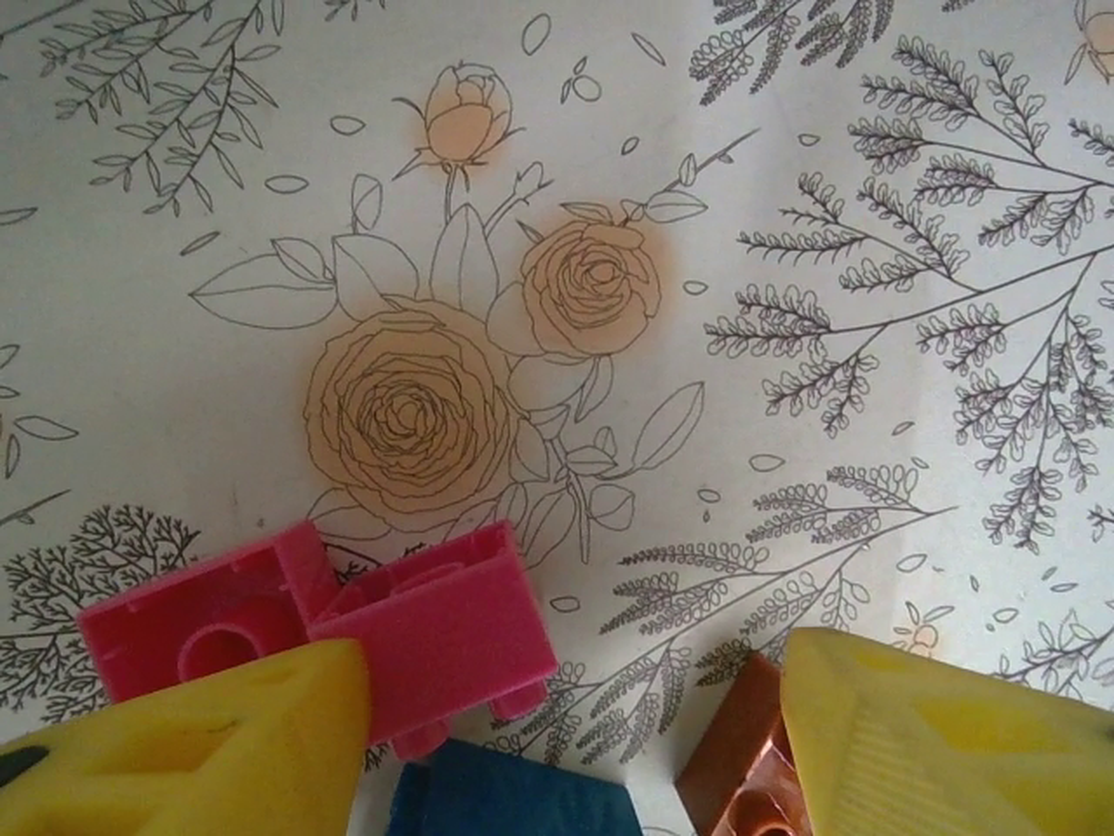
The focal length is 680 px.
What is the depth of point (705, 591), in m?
0.13
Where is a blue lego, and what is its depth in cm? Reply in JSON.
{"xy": [474, 791], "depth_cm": 11.4}
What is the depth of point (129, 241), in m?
0.12
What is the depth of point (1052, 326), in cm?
13.9
